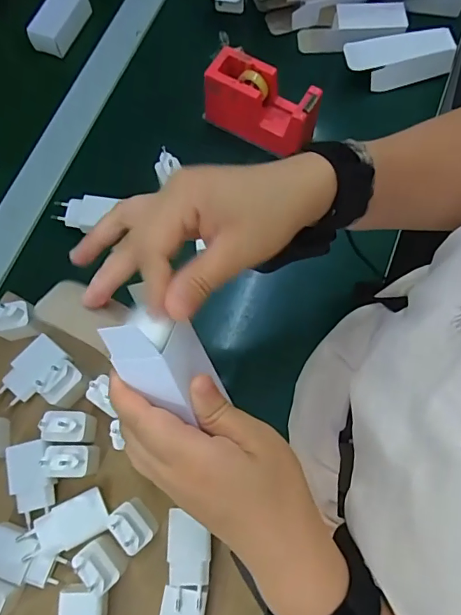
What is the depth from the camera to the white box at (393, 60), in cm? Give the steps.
Opposite edges: (347, 68), (456, 48)
Actual size parallel to the image plane ≈ 14.2 cm
Apparent size = √((456 - 347)² + (68 - 48)²) = 111 px
Focal length ≈ 460 px
Distance = focal length × actual size / apparent size = 460 × 14.2 / 111 = 58.8 cm
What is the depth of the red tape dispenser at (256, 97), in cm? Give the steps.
Opposite edges: (203, 75), (314, 130)
Actual size parallel to the image plane ≈ 14.6 cm
Apparent size = √((314 - 203)² + (130 - 75)²) = 124 px
Distance = focal length × actual size / apparent size = 460 × 14.6 / 124 = 54.2 cm
